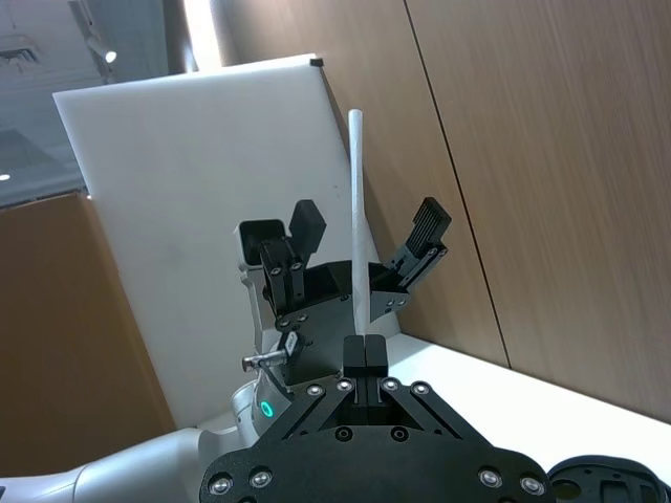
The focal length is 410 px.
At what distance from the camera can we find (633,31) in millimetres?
365

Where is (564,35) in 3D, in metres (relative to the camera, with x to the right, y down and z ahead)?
(0.235, -0.225, 0.423)

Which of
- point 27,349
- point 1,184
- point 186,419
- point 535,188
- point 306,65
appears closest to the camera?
point 535,188

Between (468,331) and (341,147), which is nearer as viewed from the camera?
(468,331)

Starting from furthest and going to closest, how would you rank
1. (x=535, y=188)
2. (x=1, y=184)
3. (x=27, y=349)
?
(x=1, y=184) > (x=27, y=349) > (x=535, y=188)

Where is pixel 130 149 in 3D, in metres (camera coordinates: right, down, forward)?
(-0.414, -0.205, 0.819)

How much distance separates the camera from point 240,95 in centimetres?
89.3

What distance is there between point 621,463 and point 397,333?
74.3 centimetres

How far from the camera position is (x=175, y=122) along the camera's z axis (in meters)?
0.85

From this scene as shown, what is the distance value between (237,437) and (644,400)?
0.46 m

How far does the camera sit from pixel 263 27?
4.030 ft

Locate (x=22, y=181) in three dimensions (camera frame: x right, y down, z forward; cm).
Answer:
(-227.5, -50.6, 294.5)

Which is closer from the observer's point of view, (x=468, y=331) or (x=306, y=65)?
(x=468, y=331)

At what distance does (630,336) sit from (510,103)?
31.1 cm

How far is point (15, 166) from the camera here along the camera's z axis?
292.8 cm

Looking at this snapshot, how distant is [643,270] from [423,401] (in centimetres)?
40.9

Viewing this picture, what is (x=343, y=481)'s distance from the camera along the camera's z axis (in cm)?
9.7

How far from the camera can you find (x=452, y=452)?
0.10m

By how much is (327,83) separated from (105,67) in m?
2.87

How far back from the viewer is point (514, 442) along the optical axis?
514mm

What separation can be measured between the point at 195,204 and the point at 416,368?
0.56 m

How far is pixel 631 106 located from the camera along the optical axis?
1.262ft

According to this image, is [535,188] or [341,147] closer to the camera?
[535,188]
